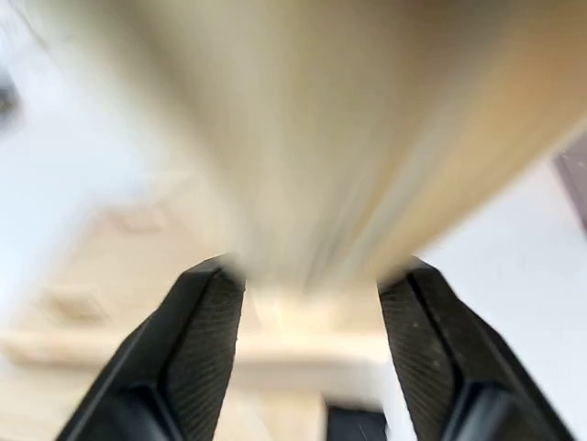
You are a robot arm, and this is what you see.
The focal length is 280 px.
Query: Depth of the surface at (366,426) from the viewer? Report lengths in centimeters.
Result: Approximately 12.6 centimeters
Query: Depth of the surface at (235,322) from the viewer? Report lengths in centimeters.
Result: Approximately 7.9 centimeters
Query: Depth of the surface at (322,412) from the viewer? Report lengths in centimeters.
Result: Approximately 13.0 centimeters
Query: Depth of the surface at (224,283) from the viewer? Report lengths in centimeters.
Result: Approximately 7.5 centimeters
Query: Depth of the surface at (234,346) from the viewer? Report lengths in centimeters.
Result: Approximately 7.9 centimeters
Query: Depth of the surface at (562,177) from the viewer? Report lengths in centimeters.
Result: Approximately 22.9 centimeters
